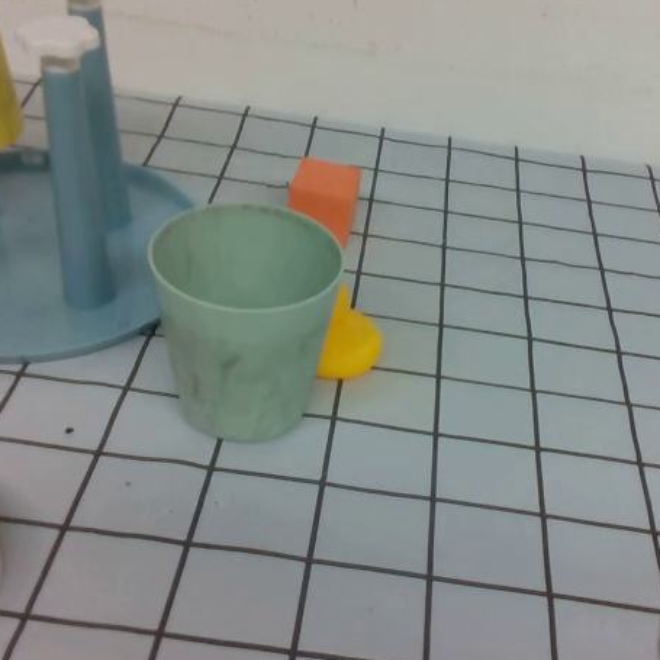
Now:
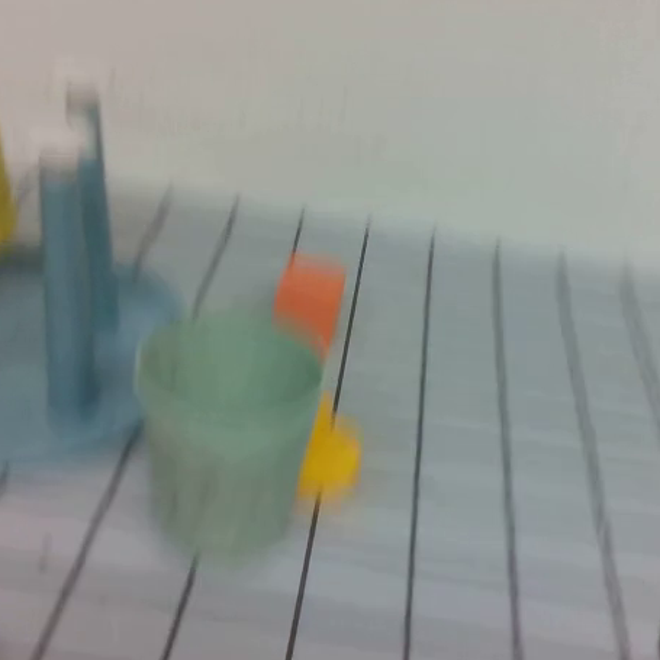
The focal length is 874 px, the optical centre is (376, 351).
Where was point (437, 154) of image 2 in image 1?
out of view
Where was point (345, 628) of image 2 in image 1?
[370, 506]
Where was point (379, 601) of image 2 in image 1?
[403, 480]
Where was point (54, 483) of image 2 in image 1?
[75, 365]
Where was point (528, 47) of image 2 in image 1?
out of view
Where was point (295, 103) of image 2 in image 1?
out of view
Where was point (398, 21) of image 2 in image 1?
out of view
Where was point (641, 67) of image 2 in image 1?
out of view
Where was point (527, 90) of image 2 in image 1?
out of view
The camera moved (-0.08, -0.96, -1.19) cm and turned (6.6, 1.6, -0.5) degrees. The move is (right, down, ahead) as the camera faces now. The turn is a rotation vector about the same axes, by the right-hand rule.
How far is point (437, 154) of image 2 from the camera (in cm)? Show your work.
Match in image 1: out of view, so can't triangulate
Estimated depth ≈ 57.7 cm
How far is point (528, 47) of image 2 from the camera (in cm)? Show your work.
Match in image 1: out of view, so can't triangulate
Estimated depth ≈ 53.7 cm
